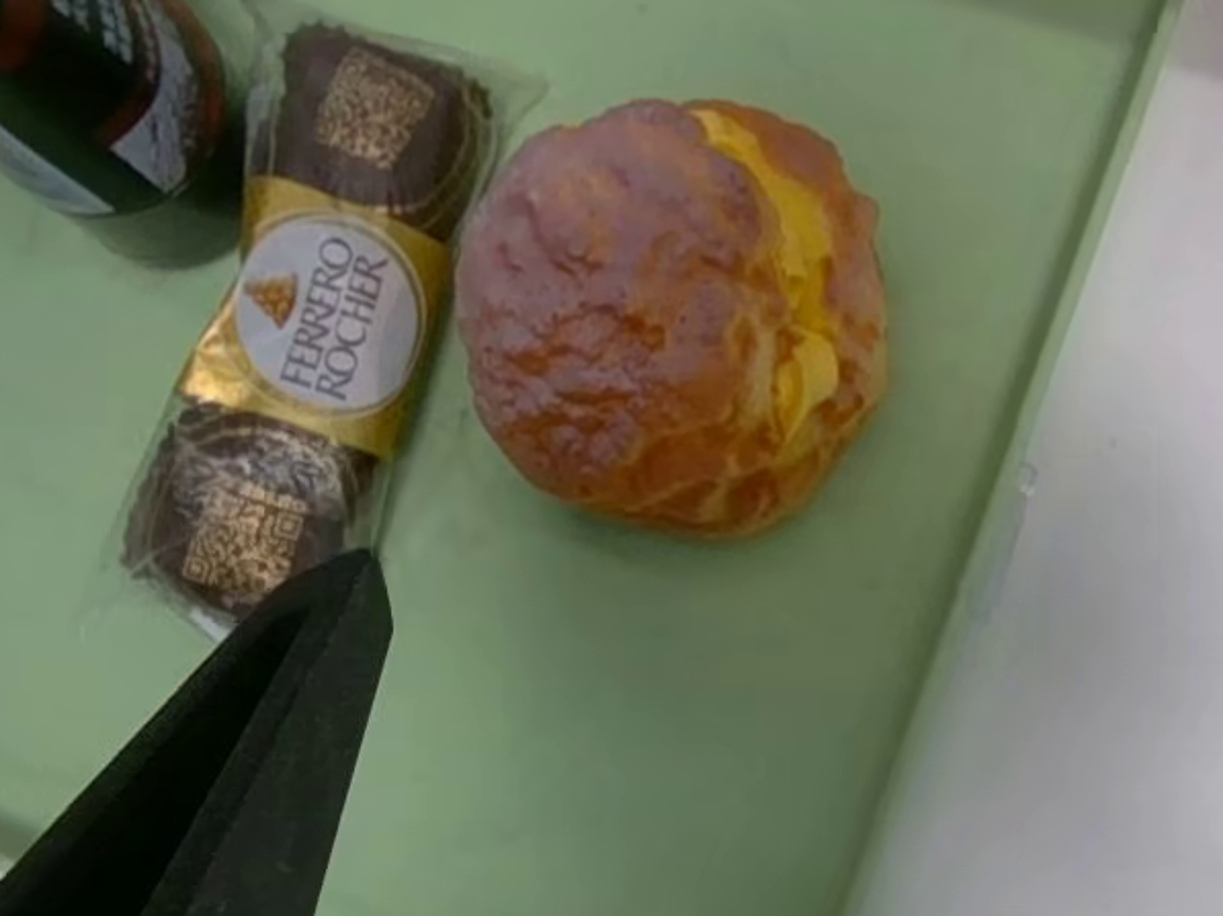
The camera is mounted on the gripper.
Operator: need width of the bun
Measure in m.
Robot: 0.073
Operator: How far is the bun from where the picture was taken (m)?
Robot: 0.205
